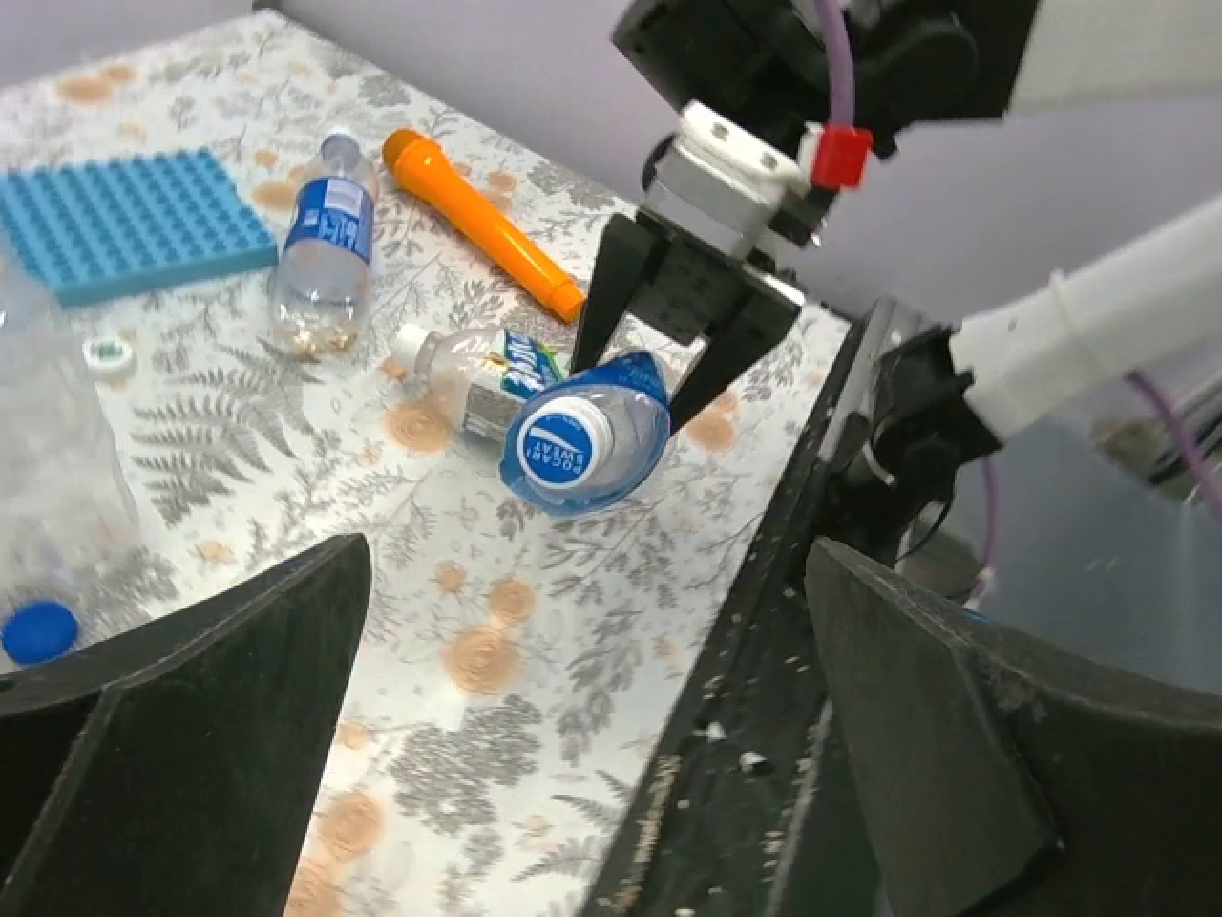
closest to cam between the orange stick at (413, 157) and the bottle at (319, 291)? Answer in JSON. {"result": "bottle"}
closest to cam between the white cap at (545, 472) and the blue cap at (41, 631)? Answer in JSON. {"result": "white cap"}
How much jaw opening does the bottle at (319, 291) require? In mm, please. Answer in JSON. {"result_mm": 56}
